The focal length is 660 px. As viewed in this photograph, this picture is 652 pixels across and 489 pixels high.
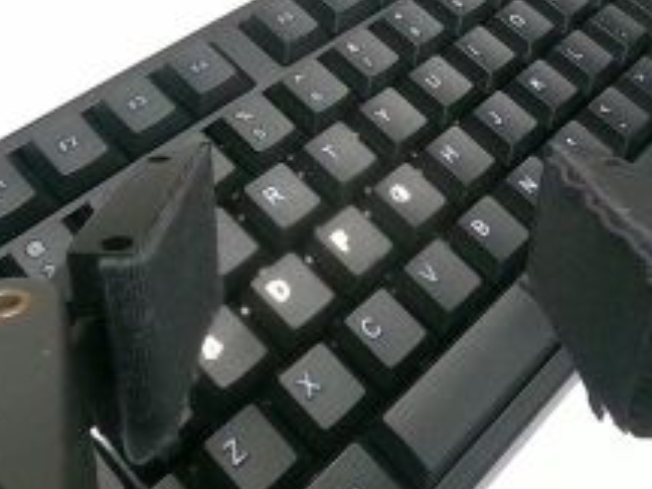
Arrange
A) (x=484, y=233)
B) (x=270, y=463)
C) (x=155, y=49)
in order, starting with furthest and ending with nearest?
(x=155, y=49), (x=484, y=233), (x=270, y=463)

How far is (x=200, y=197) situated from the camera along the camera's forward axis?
102mm

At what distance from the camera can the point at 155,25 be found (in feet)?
0.656

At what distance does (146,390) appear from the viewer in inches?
3.24

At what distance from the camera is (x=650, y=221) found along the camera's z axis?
0.284ft

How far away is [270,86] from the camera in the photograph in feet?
0.557

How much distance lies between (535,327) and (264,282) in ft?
0.200

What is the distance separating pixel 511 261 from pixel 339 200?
4.3cm

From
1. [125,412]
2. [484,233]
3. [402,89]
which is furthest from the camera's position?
[402,89]

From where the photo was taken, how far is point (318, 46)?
17.9cm

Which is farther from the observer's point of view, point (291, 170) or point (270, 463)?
point (291, 170)

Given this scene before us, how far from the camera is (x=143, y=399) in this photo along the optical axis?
3.26 inches

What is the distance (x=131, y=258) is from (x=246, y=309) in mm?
63

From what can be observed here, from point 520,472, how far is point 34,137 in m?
0.133

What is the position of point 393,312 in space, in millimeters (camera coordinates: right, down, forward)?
(15, 15, 140)

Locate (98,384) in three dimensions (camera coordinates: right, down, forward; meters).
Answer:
(-0.028, 0.017, 0.081)

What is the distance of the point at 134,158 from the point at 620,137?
125 millimetres

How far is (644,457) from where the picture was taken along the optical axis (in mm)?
151

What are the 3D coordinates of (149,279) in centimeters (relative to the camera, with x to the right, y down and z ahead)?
(-2.1, 0.4, 8.0)

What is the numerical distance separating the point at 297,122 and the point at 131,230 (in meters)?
0.090

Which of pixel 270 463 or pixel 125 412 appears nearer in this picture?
pixel 125 412

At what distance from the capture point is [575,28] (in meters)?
0.197

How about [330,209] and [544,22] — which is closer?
[330,209]
